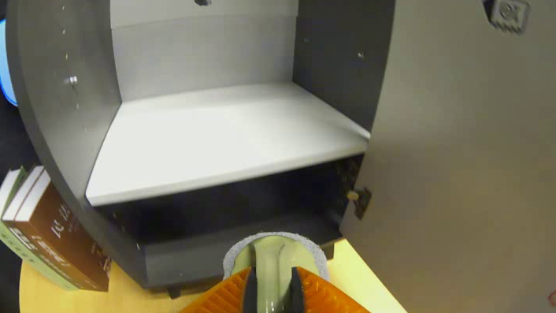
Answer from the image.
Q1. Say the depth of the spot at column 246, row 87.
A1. 0.503 metres

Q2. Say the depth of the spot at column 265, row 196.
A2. 0.487 metres

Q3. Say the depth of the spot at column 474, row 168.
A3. 0.187 metres

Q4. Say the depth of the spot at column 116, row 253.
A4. 0.244 metres

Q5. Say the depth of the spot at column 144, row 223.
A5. 0.400 metres

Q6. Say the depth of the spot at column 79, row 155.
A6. 0.208 metres

